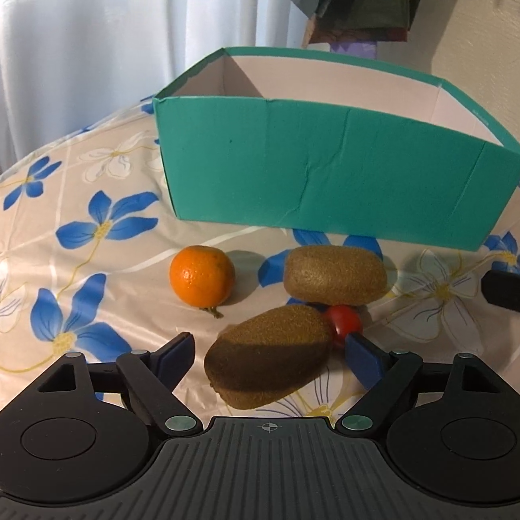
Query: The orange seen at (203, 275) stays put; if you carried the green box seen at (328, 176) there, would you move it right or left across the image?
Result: Left
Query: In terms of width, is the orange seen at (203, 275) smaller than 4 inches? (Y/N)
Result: Y
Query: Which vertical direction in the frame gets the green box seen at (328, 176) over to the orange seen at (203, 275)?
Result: Down
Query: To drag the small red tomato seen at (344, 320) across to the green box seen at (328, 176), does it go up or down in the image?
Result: Up
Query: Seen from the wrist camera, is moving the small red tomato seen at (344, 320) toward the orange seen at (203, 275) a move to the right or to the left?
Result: Left
